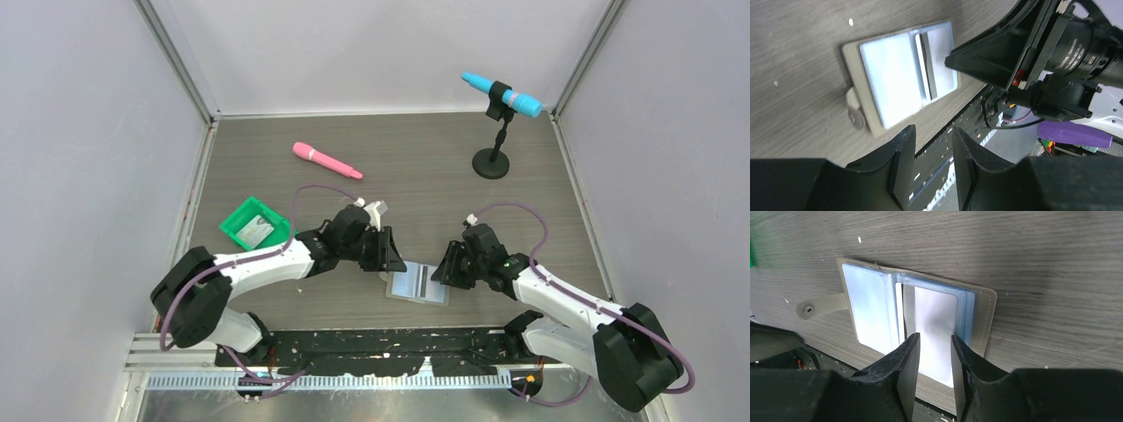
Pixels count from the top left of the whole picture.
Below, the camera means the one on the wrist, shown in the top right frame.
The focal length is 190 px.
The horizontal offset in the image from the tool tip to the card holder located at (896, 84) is 4.2 cm to the left.
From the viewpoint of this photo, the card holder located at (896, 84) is 21.3 cm away.
